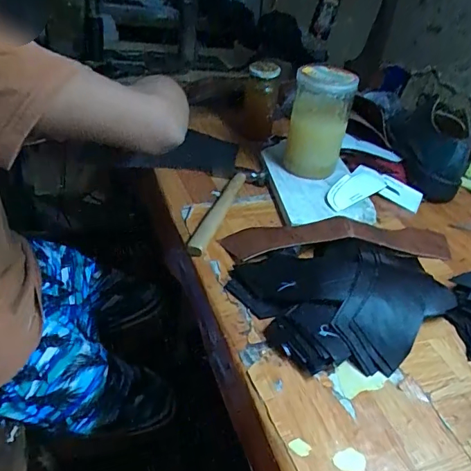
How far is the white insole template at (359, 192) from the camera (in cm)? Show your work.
Endpoints: (329, 205), (381, 178)
Real size ≈ 9.8 cm
Size in pixels = √((381 − 329)² + (205 − 178)²) = 59 px
Focal length ≈ 450 px
Distance from the camera = focal length × real size ÷ size in pixels = 450 × 9.8 ÷ 59 = 74.7 cm
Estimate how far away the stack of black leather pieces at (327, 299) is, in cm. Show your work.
Endpoints: (233, 294), (455, 294)
Real size ≈ 26.3 cm
Size in pixels = 455 − 233 = 222 px
Distance from the camera = focal length × real size ÷ size in pixels = 450 × 26.3 ÷ 222 = 53.3 cm
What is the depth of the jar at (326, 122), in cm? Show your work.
Endpoints: (330, 66), (307, 178)
Real size ≈ 19.1 cm
Size in pixels = √((330 − 307)² + (178 − 66)²) = 114 px
Distance from the camera = focal length × real size ÷ size in pixels = 450 × 19.1 ÷ 114 = 75.4 cm
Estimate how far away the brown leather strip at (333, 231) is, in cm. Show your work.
Endpoints: (220, 240), (446, 237)
Real size ≈ 31.6 cm
Size in pixels = √((446 − 220)² + (240 − 237)²) = 226 px
Distance from the camera = focal length × real size ÷ size in pixels = 450 × 31.6 ÷ 226 = 62.9 cm
